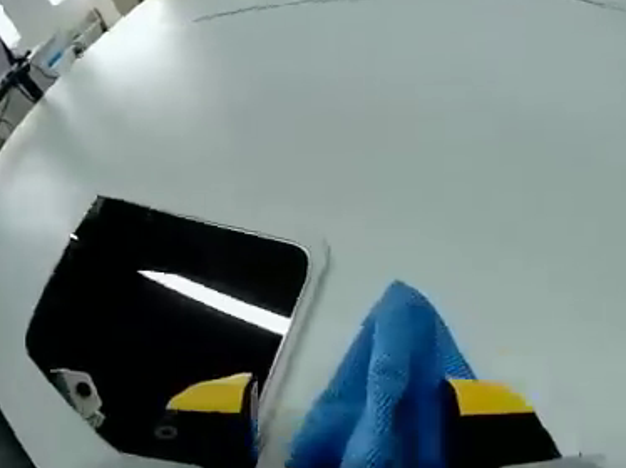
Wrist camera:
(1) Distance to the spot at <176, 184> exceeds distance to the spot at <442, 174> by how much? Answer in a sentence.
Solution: The gap is 6.0cm.
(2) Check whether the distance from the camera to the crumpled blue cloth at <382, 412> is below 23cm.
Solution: Yes
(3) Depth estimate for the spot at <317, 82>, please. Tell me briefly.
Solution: Roughly 27.6cm.
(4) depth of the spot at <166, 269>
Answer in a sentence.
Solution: The depth is 20.9cm.
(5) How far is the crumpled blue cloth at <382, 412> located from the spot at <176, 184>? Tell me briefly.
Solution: roughly 22.0cm
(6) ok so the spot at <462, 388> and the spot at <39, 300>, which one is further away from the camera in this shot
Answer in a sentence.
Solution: The spot at <39, 300> is farther.
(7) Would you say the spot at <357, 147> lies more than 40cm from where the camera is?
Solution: No
